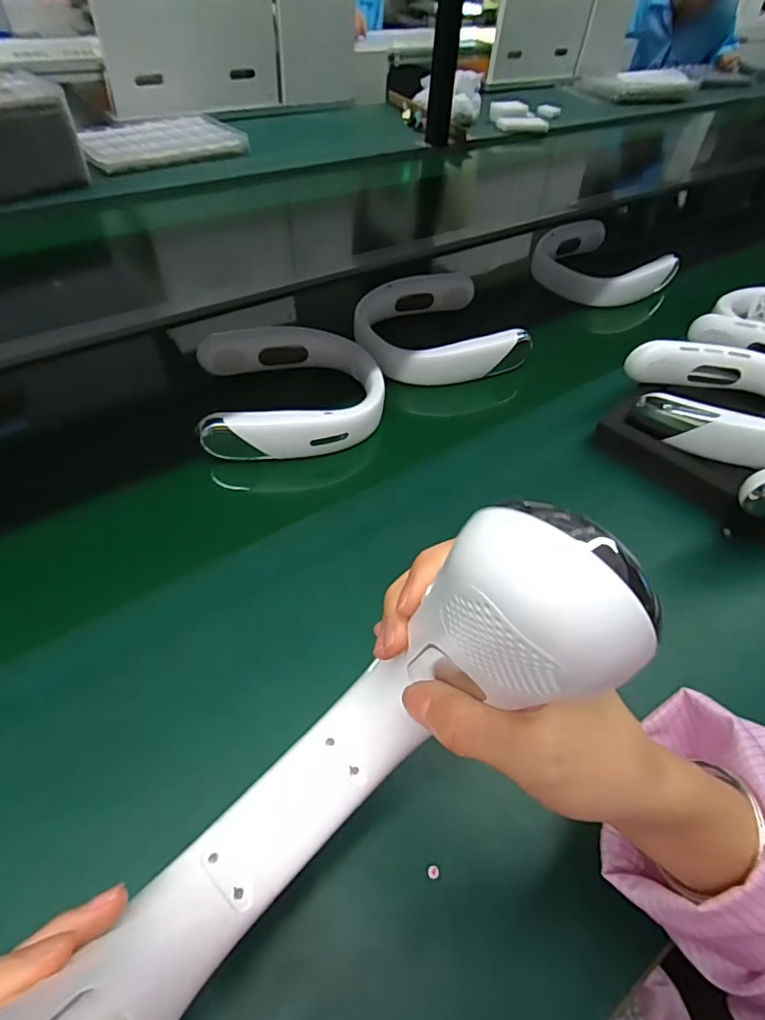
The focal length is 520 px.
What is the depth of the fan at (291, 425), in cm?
58.9
